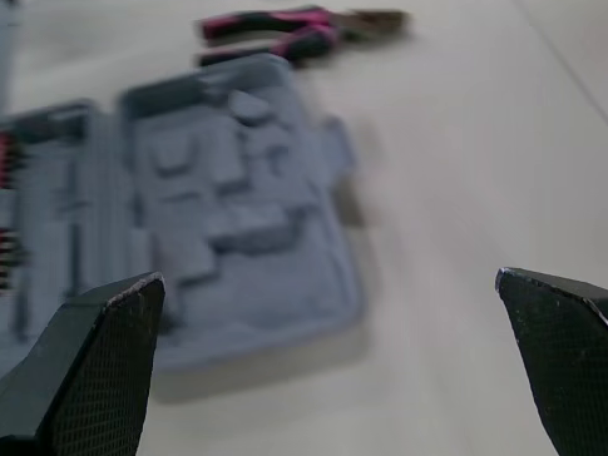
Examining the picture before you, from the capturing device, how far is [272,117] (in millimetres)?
324

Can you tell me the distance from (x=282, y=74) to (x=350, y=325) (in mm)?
178

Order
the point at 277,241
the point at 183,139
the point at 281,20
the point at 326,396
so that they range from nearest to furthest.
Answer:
the point at 326,396 → the point at 277,241 → the point at 183,139 → the point at 281,20

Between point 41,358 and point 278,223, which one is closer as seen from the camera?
point 41,358

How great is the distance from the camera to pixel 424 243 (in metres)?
0.276

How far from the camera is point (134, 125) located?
33.3 cm

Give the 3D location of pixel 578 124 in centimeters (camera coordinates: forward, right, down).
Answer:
(31.6, 17.4, -6.6)

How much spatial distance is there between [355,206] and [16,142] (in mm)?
235

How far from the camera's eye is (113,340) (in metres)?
0.074

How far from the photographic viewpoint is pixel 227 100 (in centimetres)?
33.7

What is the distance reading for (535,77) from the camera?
0.340 meters

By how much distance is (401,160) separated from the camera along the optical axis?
1.011 feet

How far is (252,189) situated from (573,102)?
218 millimetres

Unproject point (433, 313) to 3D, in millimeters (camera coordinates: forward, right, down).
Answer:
(254, 67, 44)

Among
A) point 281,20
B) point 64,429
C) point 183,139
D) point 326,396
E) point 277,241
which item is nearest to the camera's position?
point 64,429

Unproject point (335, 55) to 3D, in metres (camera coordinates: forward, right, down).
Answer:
(0.363, 0.023, -0.126)

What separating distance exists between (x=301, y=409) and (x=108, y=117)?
0.225m

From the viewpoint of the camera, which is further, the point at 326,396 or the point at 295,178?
the point at 295,178

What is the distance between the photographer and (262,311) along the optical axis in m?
0.257

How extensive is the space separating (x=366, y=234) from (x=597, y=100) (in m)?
0.184

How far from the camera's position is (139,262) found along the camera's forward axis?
26.4 centimetres

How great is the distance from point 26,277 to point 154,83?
15.1cm
